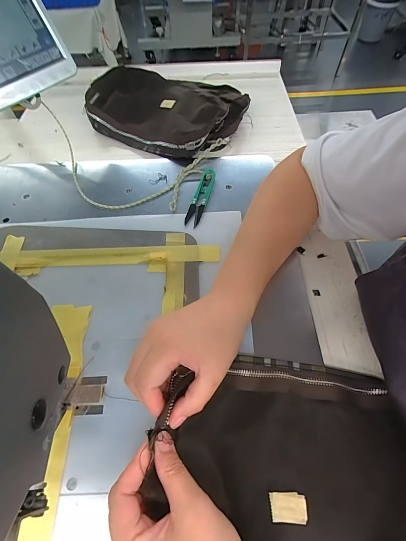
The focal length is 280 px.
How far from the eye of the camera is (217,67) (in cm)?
62.4

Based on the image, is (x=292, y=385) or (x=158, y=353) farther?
(x=292, y=385)

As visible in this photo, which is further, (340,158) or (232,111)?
(232,111)

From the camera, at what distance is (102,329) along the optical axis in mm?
304

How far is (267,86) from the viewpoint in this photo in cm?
59.1

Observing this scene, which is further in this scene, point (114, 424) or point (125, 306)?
point (125, 306)

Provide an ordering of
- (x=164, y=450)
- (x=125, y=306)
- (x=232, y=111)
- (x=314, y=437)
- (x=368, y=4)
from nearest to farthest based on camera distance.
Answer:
(x=164, y=450), (x=314, y=437), (x=125, y=306), (x=232, y=111), (x=368, y=4)

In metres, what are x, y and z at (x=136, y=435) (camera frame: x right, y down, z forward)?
(-0.061, 0.151, 0.255)

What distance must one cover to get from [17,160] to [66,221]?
0.20 m

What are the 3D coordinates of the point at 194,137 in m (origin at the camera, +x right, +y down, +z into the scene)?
(-0.013, -0.206, 0.433)

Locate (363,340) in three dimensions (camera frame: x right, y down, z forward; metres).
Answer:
(0.173, 0.076, 0.300)

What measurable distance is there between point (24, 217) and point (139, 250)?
184 mm

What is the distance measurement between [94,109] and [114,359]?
440mm

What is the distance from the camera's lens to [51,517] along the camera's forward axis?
0.23 meters

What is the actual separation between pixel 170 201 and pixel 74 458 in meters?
0.31

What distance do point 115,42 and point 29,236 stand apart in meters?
2.40

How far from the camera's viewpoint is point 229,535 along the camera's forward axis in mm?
176

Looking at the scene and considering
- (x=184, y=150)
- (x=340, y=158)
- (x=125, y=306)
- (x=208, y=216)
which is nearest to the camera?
(x=340, y=158)

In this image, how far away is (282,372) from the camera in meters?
0.27

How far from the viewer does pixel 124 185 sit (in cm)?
42.0

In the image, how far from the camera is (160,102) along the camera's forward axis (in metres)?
0.52

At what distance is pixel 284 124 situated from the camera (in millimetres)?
511

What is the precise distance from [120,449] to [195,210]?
0.29 meters
